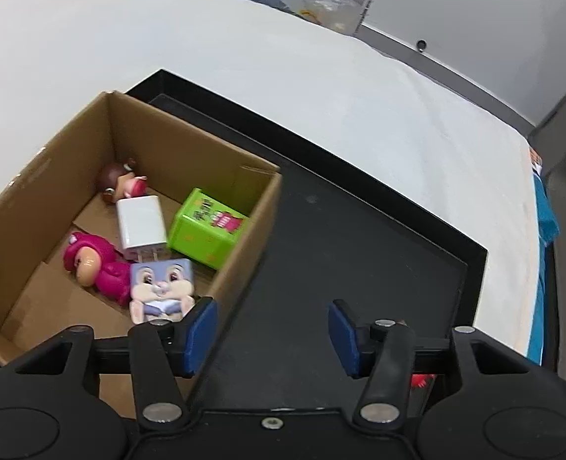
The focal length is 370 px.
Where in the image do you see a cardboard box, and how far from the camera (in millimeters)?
(29, 208), 226 millimeters

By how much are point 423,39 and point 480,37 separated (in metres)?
0.259

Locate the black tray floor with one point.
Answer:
(336, 237)

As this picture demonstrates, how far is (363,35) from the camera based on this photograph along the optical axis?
4.746 ft

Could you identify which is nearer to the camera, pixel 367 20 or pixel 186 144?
pixel 186 144

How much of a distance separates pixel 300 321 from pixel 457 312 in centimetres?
17.5

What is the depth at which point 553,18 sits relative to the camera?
0.983 m

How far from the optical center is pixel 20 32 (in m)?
0.417

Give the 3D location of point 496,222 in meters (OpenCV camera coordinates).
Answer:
(0.282, -0.008, 0.431)

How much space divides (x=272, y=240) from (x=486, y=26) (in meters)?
1.446

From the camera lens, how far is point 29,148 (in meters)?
0.326

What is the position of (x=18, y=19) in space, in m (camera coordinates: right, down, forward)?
(-0.449, -0.356, 0.432)

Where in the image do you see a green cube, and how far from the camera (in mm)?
(207,228), 270 mm

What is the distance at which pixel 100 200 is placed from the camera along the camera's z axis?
309 millimetres

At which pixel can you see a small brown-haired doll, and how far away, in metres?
[123, 183], 0.299 metres

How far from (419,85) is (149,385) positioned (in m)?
0.604

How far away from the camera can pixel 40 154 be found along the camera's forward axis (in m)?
0.218

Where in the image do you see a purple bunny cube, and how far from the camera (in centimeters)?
(161,287), 25.0 centimeters

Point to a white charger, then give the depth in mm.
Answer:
[141,223], 288 mm

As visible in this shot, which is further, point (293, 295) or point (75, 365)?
point (293, 295)

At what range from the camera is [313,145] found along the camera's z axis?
381mm

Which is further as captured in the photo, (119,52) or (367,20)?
(367,20)

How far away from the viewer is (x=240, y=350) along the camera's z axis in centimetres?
29.4
